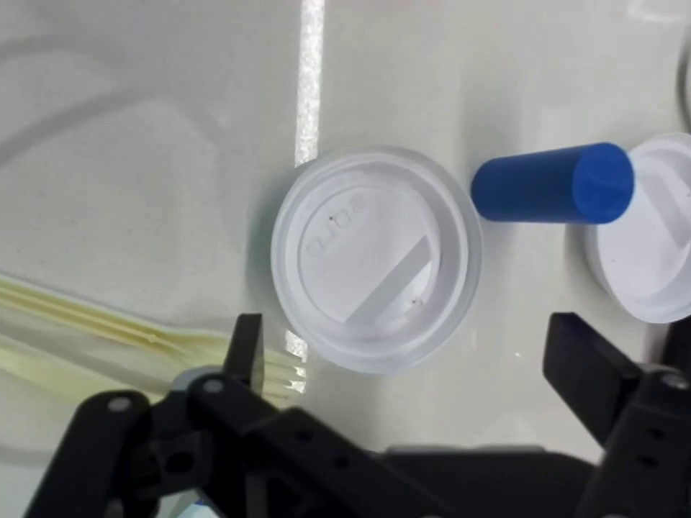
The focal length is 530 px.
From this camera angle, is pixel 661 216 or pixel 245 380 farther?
pixel 661 216

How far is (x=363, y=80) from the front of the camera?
22.4 cm

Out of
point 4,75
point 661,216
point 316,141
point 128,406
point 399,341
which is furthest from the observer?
point 661,216

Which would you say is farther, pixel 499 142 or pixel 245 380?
pixel 499 142

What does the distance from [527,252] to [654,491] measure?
0.631 feet

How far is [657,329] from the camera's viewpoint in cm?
29.8

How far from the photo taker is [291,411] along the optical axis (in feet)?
0.319

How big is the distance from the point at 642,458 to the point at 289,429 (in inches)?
2.25

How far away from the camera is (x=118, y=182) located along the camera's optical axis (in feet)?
0.632

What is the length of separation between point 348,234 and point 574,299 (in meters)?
0.127

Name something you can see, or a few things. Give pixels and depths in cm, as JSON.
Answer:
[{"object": "counter", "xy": [147, 195], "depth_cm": 19.7}, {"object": "fork", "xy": [98, 322], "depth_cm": 19.4}, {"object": "coffee cup lid", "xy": [376, 260], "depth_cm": 23.3}, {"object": "blue cylinder", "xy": [544, 185], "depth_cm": 20.5}]

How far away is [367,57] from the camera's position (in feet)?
0.736

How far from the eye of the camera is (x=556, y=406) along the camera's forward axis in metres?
0.279

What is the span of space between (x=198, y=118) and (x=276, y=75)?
0.036m

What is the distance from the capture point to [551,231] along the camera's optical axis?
0.873 feet

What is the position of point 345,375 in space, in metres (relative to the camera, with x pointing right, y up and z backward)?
(0.000, -0.052, -0.234)

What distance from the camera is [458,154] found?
9.57 inches

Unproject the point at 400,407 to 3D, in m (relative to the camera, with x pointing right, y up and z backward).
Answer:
(0.025, -0.068, -0.245)
